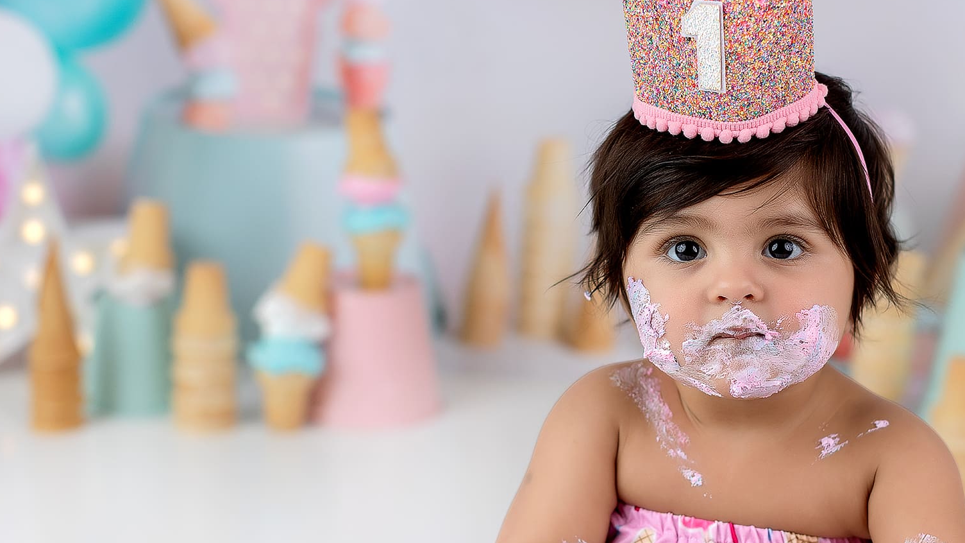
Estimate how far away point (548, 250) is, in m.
2.025
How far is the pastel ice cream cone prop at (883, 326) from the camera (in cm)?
176.4
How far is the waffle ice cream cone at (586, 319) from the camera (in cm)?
203.1
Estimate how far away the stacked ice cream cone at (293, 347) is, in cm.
172.1
